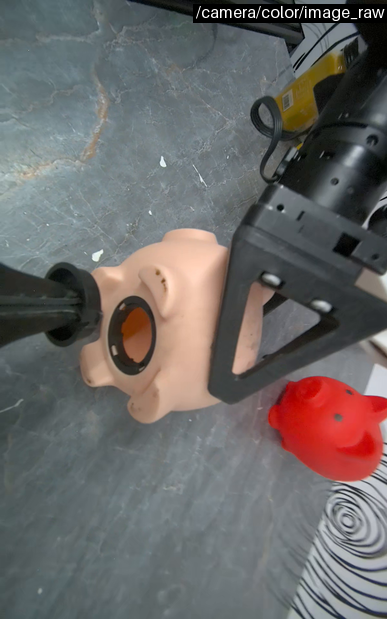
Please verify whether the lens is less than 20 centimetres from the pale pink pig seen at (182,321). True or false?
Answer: True
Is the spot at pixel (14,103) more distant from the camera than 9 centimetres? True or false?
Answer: True
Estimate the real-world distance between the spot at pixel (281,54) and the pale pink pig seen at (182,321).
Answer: 51.6 centimetres
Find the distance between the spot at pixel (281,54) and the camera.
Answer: 36.0 centimetres
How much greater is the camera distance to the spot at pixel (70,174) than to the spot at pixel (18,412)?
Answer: 2.5 centimetres
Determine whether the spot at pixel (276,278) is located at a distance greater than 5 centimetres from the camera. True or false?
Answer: True
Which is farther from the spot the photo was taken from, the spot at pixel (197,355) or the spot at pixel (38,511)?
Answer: The spot at pixel (38,511)
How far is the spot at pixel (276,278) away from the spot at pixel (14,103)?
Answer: 20.0 centimetres
